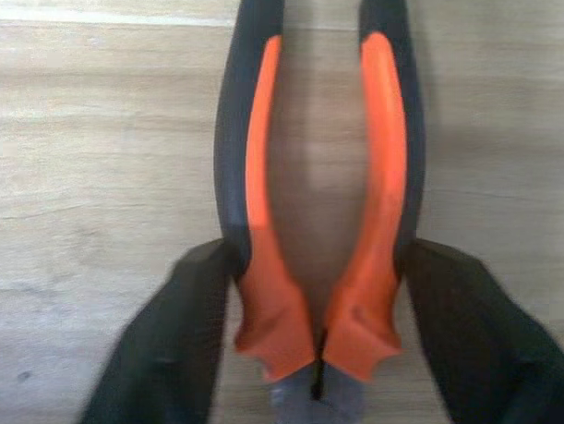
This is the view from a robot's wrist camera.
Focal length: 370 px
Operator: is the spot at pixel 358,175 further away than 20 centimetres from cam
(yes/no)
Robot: No
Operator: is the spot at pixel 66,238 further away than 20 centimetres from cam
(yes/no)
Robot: No
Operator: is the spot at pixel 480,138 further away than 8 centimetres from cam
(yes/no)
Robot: Yes
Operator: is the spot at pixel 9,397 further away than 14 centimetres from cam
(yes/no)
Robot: No
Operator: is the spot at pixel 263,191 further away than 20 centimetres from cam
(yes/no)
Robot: No
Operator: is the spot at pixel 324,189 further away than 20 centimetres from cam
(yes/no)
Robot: No
